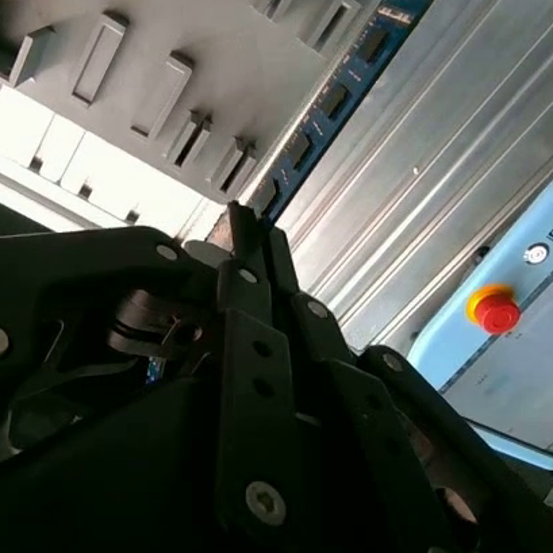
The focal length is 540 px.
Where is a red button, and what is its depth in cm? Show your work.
Position in the image: (498, 313)
Endpoints: (483, 298), (512, 328)
Size in the image = sqrt((512 - 483)^2 + (328 - 298)^2) = 42 px
Actual size: about 3.0 cm
Depth = focal length * actual size / size in the image = 540 * 3.0 / 42 = 38.6 cm
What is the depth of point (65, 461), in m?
0.067
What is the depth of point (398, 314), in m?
0.459
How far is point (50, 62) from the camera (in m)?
0.346
